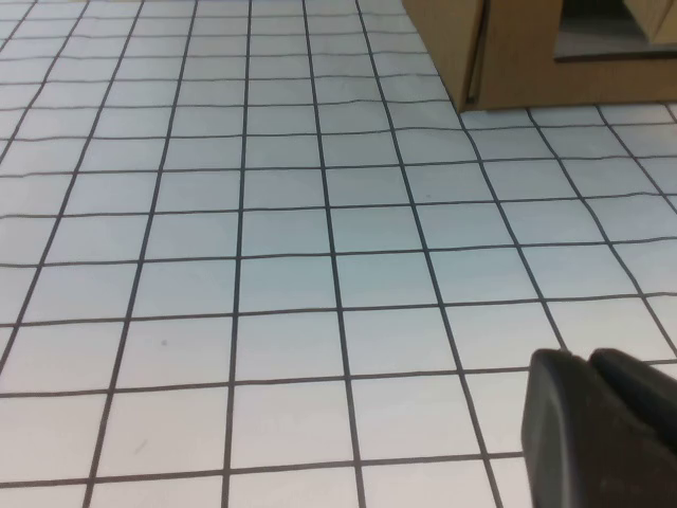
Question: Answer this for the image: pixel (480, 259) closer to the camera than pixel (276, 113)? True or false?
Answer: true

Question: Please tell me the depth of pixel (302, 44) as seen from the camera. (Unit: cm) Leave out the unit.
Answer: 51.1

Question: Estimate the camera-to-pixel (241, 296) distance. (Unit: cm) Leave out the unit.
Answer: 30.1

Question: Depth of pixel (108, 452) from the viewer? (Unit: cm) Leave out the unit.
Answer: 24.0

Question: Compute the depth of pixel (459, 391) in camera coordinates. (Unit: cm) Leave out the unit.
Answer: 26.2

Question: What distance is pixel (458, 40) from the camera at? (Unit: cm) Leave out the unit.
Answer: 42.2

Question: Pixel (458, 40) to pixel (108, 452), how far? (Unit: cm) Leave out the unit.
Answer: 32.5

